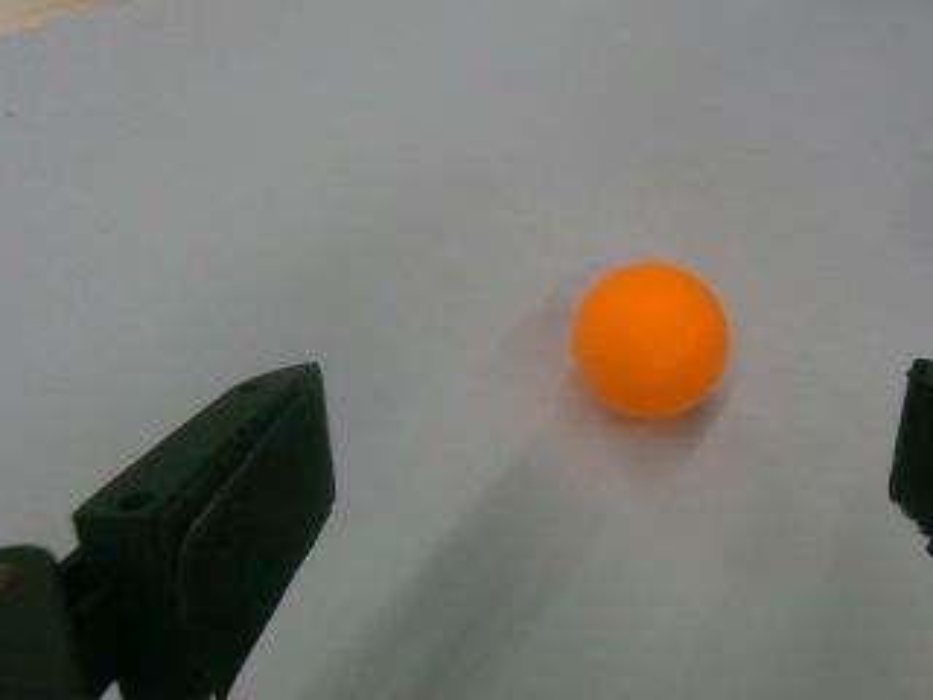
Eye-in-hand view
the orange ball located at (648, 322) z-depth (centimeters) ... 14.8
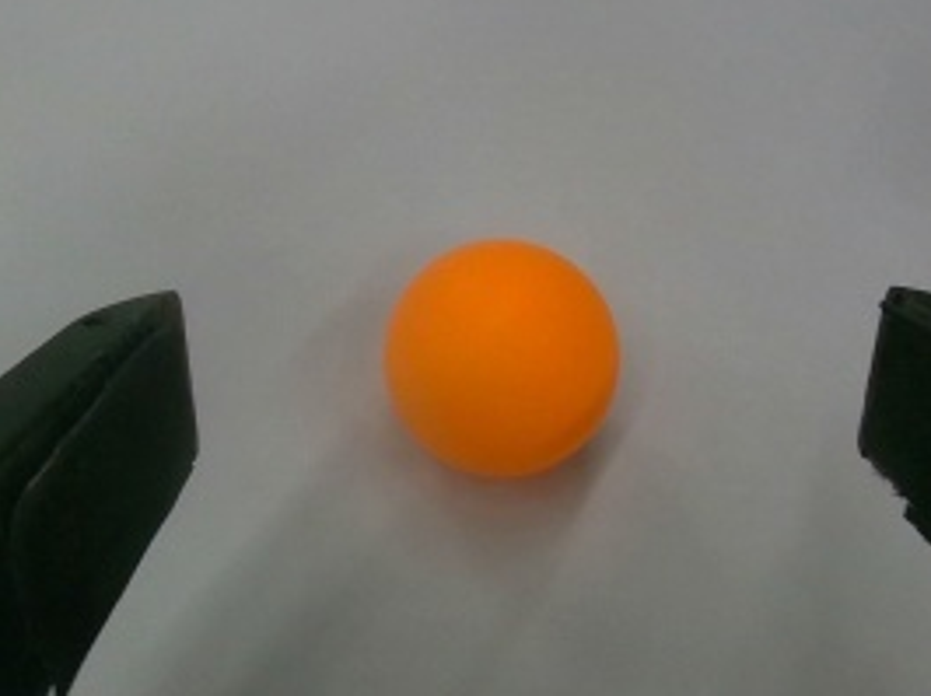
the orange ball located at (498, 344) z-depth (centimeters) ... 11.4
